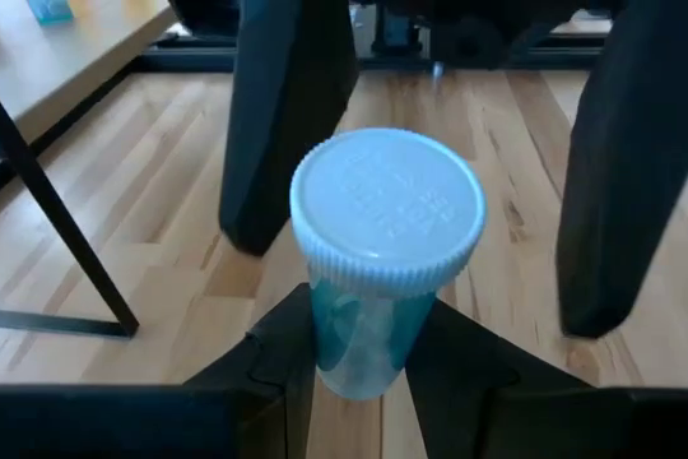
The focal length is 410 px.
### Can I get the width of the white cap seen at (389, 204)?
1.1in wide.

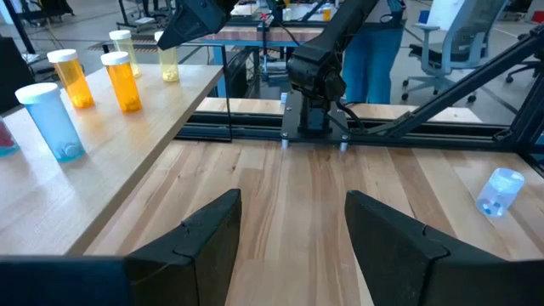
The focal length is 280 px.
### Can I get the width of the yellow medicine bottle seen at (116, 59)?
0.9in wide.

